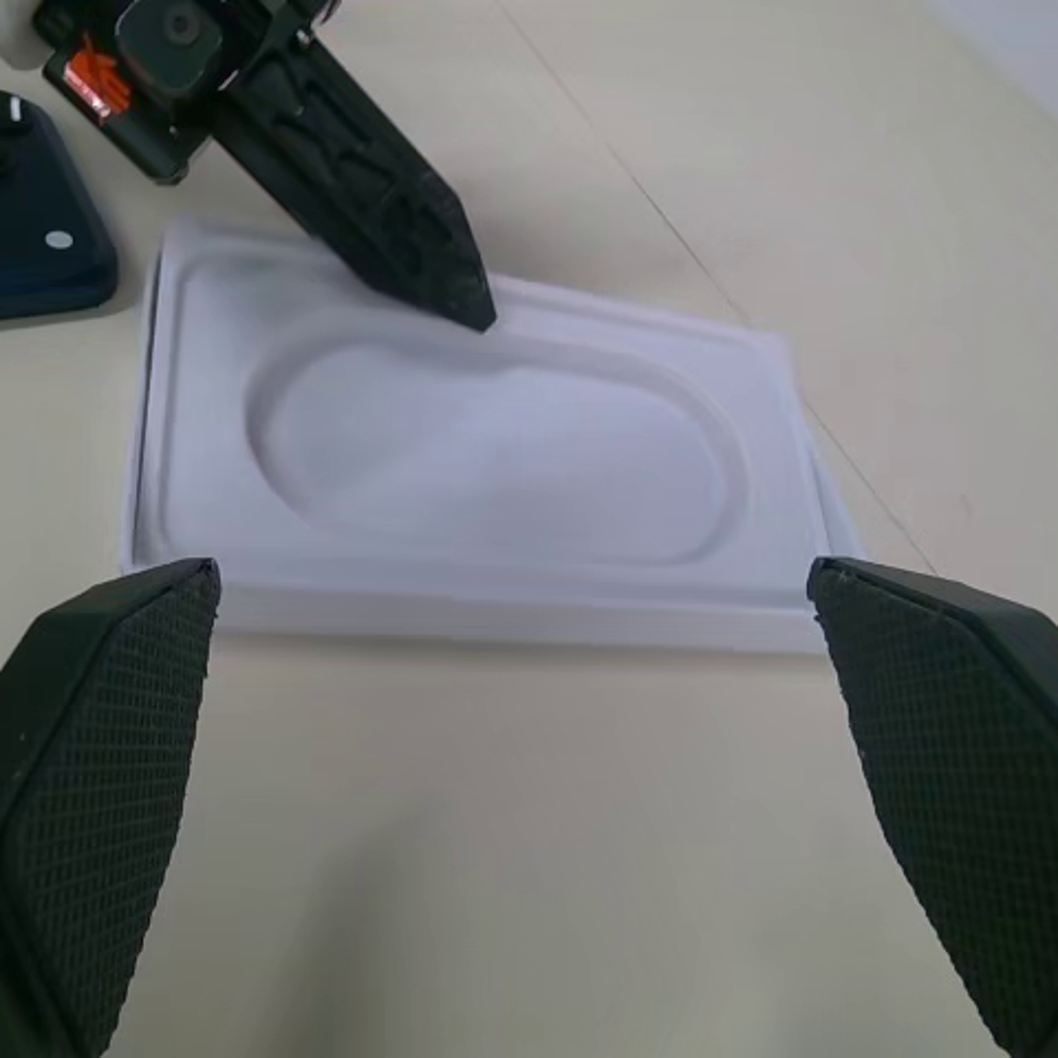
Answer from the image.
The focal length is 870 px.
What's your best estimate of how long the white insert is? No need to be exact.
178 millimetres
